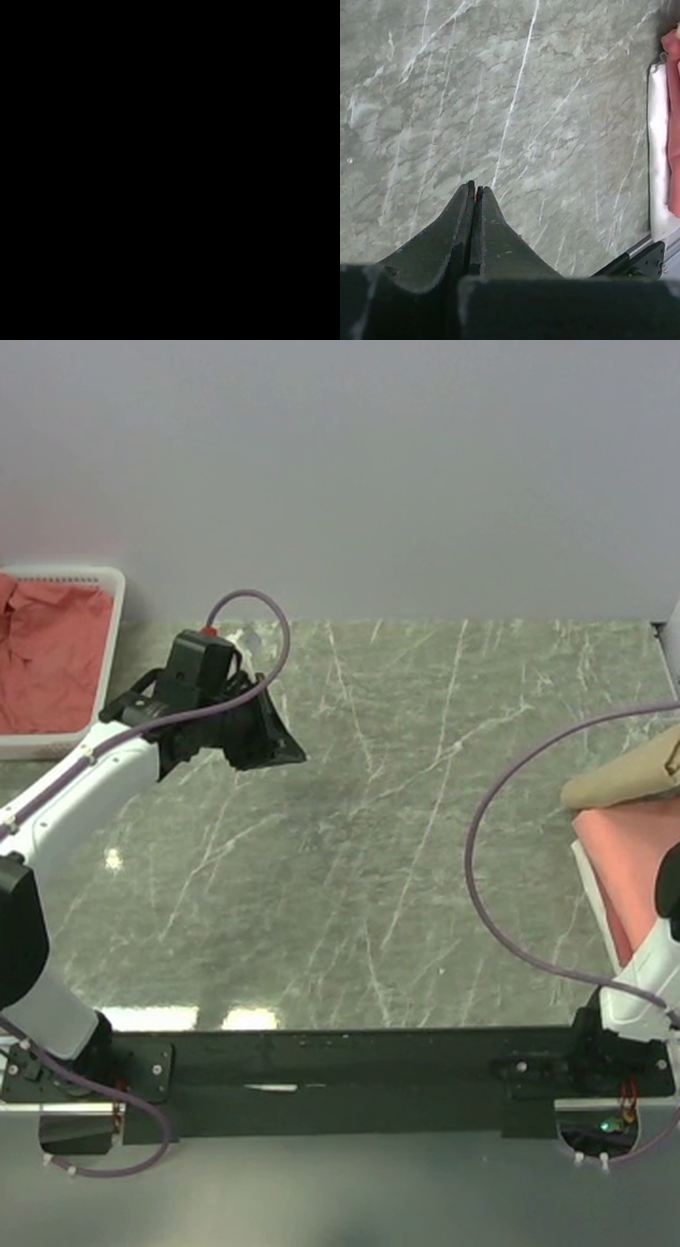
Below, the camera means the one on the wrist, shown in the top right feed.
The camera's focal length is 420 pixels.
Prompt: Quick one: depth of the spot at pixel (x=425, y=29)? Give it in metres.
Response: 0.300 m

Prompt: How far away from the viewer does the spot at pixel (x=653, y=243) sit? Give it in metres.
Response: 0.647 m

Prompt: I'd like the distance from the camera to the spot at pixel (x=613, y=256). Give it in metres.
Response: 0.583 m

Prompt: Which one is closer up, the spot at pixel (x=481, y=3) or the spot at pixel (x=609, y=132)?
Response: the spot at pixel (x=481, y=3)

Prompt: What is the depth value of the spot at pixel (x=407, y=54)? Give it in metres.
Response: 0.297 m

